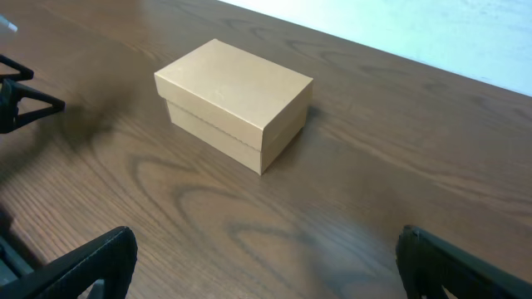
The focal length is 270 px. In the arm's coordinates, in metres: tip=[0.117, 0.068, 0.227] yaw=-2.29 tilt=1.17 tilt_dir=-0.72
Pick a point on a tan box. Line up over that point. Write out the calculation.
Tan box: at (237, 96)
Where the gripper would land: below the picture
Gap right in the picture ~ -0.036 m
Gap up in the picture ~ 0.260 m
Picture right, in the arm's axes = (cos(yaw), sin(yaw)) = (cos(-2.29), sin(-2.29)) = (-0.659, -0.752)
Picture up, in the arm's axes = (-sin(yaw), cos(yaw)) = (0.752, -0.659)
Move = gap right * picture right + gap up * picture up = -0.036 * (-0.659, -0.752) + 0.260 * (0.752, -0.659) = (0.219, -0.144) m
New position = tip + move = (0.117, 0.068) + (0.219, -0.144) = (0.336, -0.076) m
Length of the move = sqrt(0.219**2 + (-0.144)**2) = 0.262 m
Lined up to begin with (within 0.02 m)? 0.262 >= 0.02, so no
